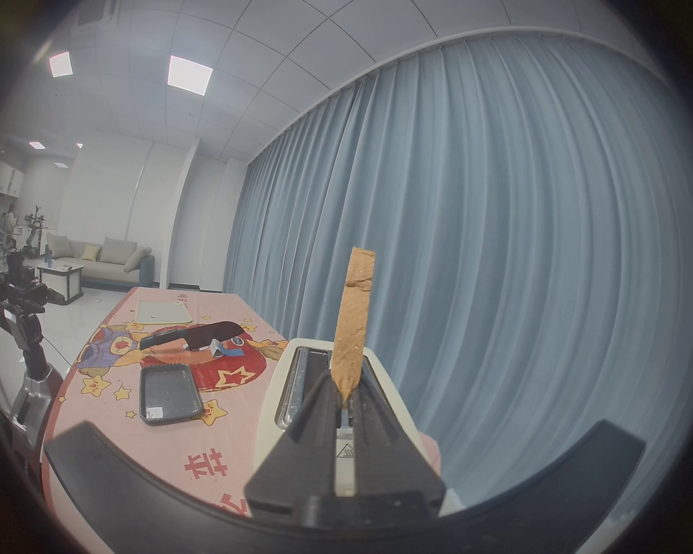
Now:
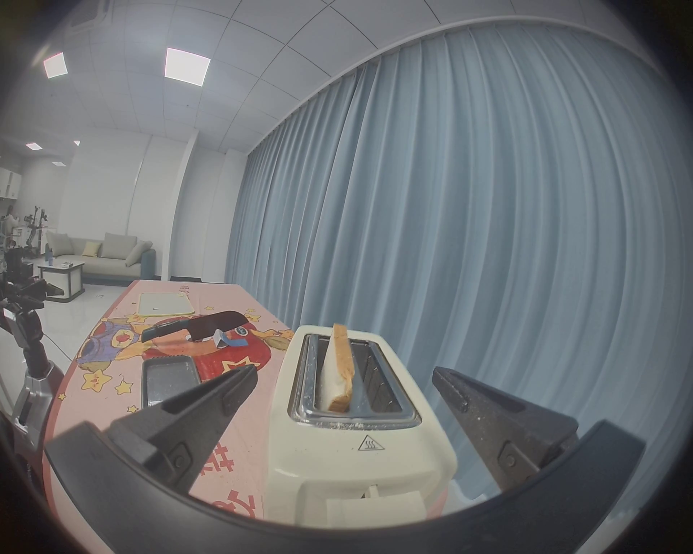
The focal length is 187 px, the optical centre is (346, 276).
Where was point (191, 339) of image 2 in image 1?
[188, 348]
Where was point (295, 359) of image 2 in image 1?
[285, 371]
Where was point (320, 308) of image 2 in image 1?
[317, 316]
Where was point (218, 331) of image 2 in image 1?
[214, 341]
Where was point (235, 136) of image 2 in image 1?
[236, 144]
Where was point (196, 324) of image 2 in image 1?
[193, 333]
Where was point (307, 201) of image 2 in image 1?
[305, 210]
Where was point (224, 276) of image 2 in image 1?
[222, 283]
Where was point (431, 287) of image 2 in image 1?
[427, 297]
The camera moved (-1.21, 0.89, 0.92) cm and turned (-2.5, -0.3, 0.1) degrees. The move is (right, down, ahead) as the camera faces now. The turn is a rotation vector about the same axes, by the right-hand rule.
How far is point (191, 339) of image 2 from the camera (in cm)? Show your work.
In image 1: (188, 348)
Lens distortion: too large to triangulate
Depth ≈ 38.0 cm
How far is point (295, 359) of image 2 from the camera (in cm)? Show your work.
In image 1: (285, 371)
Lens distortion: too large to triangulate
Depth ≈ 17.5 cm
